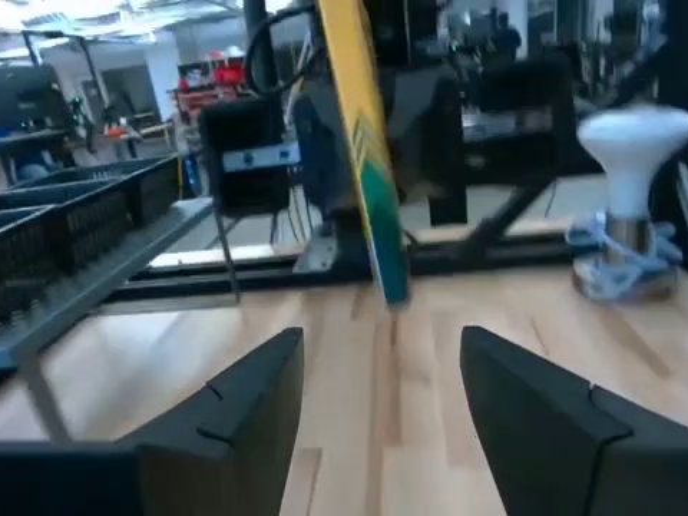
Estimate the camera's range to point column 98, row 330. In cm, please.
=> 56.3 centimeters
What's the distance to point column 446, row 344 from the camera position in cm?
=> 42.7 centimeters
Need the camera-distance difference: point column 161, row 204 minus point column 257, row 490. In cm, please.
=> 41.5 centimeters
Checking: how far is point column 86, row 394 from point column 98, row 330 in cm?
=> 14.4 centimeters
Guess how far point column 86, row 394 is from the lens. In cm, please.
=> 43.6 centimeters
